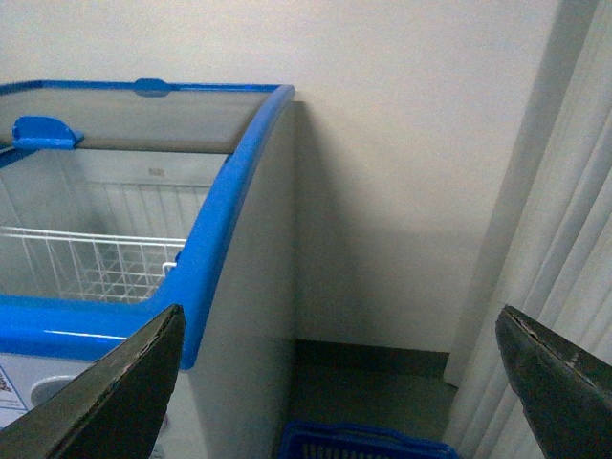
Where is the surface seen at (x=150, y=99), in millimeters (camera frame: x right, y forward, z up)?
(-273, 664, 236)

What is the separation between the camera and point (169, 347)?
0.090 meters

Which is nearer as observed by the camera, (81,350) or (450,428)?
(81,350)

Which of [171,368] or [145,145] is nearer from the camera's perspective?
[171,368]

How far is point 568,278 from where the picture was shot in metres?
0.491

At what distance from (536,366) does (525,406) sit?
0.013 m

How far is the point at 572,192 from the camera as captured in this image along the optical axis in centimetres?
47.3

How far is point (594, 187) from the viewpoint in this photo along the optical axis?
1.437ft

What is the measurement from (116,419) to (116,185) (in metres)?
0.810

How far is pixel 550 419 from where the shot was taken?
8.1cm

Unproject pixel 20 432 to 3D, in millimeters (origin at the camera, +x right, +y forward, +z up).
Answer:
(-45, 60, -32)

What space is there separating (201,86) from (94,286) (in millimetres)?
435

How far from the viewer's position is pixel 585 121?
1.462ft

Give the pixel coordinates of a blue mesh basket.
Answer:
(363, 443)

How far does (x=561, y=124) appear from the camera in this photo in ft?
1.702

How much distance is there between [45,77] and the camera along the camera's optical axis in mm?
786

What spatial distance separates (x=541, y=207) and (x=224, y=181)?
440 millimetres

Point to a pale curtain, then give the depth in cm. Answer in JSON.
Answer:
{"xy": [555, 220], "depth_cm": 50.3}

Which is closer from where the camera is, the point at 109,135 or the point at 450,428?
the point at 109,135
